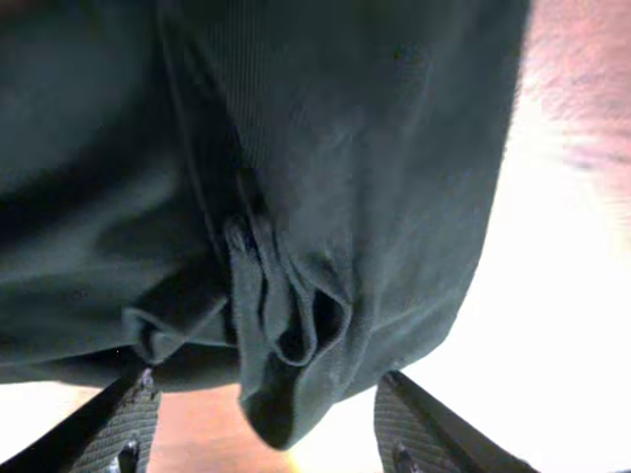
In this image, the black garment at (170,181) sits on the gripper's left.
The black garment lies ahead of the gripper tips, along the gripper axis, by 7.7cm.
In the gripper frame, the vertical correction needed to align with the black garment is 2.4cm up.
